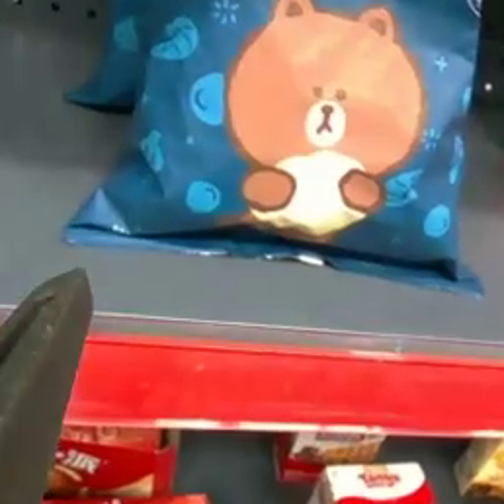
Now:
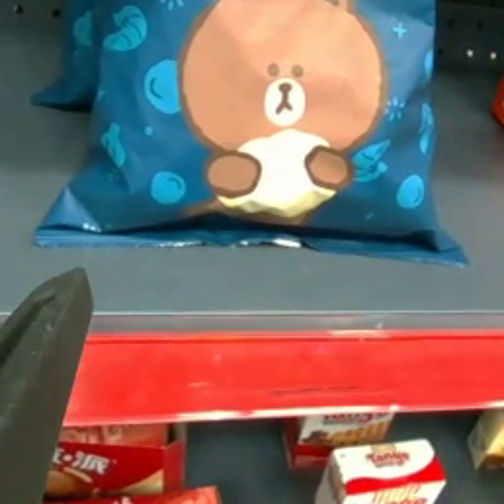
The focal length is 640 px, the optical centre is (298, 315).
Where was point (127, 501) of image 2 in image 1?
[118, 503]
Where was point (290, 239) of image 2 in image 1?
[313, 256]
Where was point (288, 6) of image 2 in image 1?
[337, 32]
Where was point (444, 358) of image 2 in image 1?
[456, 386]
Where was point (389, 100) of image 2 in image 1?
[426, 130]
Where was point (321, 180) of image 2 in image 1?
[352, 202]
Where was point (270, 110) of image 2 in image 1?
[311, 130]
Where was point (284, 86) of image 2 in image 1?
[326, 108]
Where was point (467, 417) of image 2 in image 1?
[456, 445]
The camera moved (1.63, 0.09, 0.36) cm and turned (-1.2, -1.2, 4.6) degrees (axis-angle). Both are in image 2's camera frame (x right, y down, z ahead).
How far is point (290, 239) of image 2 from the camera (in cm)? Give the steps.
Same point in image 1: (313, 256)
Lens distortion: small
Corrected for the turn = (313, 256) rotated by (1.2, 1.2, -4.6) degrees = (321, 241)
Parallax in x = 321 - 290 = 31 px
Pixels from centre = 321 - 298 = 23 px
Depth = (focal length · move right - pixels from centre · move ahead) / parallax = (640 · 1.63 - 23 · 0.36) / 31 = (1043.2 - 8.28) / 31 = 1034.92 / 31 = 33.4 cm
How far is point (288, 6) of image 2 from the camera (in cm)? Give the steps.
Same point in image 1: (337, 32)
Lens distortion: small
Corrected for the turn = (337, 32) rotated by (1.2, 1.2, -4.6) degrees = (327, 13)
Parallax in x = 327 - 288 = 39 px
Pixels from centre = 327 - 298 = 29 px
Depth = (focal length · move right - pixels from centre · move ahead) / parallax = (640 · 1.63 - 29 · 0.36) / 39 = (1043.2 - 10.44) / 39 = 1032.76 / 39 = 26.5 cm
